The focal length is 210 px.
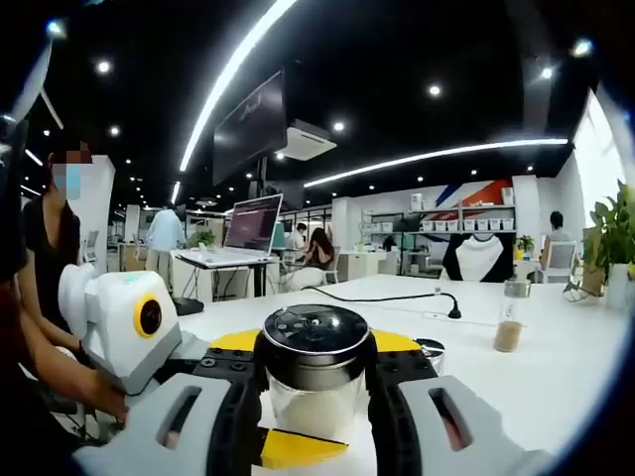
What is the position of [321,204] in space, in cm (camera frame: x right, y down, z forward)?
(18.7, -97.4, 615.6)

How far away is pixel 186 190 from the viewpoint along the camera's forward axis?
5242mm

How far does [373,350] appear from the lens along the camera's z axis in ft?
0.280

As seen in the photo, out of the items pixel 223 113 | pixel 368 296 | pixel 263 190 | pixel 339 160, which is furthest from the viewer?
pixel 339 160

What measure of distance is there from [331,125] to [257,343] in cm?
360.3

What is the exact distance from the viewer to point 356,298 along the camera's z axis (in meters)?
0.660

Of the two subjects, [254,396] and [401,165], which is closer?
[254,396]

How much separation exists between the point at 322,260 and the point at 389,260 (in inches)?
80.53

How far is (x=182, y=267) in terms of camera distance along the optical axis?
1695 mm

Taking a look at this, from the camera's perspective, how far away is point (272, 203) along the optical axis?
2.577ft

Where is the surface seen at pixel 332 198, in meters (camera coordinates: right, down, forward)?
(0.510, -1.152, 6.132)

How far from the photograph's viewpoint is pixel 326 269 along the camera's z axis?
2.670 metres

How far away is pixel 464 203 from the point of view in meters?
4.163

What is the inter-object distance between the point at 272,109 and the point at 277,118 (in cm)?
5.9

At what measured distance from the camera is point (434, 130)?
2869 mm

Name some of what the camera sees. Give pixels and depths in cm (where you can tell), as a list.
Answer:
- open laptop (249, 225): 84.1 cm
- black cable (383, 298)

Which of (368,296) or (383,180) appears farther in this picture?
(383,180)

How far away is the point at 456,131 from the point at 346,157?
240.9 cm
